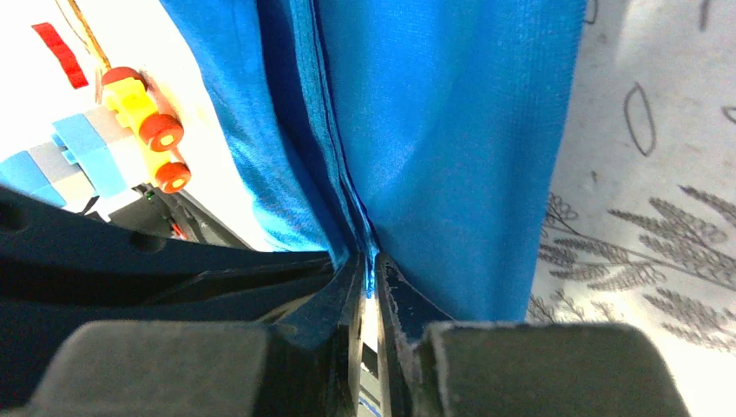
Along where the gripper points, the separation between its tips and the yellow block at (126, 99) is 135mm.
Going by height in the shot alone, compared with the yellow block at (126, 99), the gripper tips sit lower.
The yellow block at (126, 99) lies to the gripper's left.
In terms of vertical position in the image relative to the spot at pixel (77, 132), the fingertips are further down.
